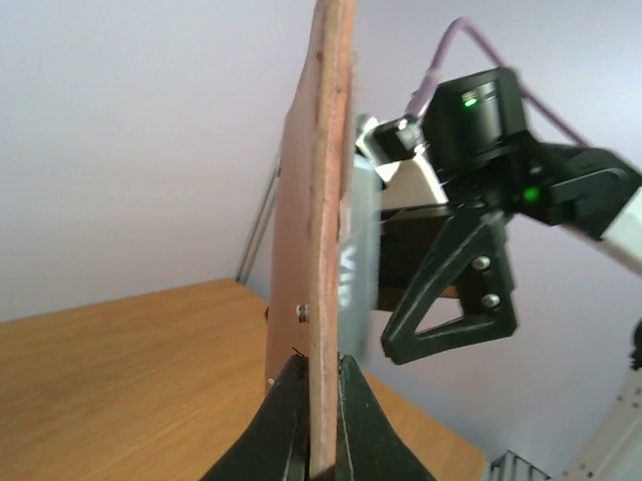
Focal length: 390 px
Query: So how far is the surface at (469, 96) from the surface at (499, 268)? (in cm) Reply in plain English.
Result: The estimated distance from the surface at (499, 268) to the surface at (469, 96) is 12.7 centimetres.
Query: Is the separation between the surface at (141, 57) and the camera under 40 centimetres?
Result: No
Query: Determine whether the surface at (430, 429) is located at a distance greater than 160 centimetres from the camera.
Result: No
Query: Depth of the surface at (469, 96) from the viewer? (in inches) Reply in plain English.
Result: Looking through the camera, the surface at (469, 96) is about 10.1 inches away.
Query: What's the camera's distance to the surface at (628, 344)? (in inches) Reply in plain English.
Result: The estimated depth of the surface at (628, 344) from the camera is 25.8 inches.
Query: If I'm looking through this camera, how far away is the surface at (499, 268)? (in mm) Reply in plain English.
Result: The surface at (499, 268) lies at roughly 191 millimetres from the camera.
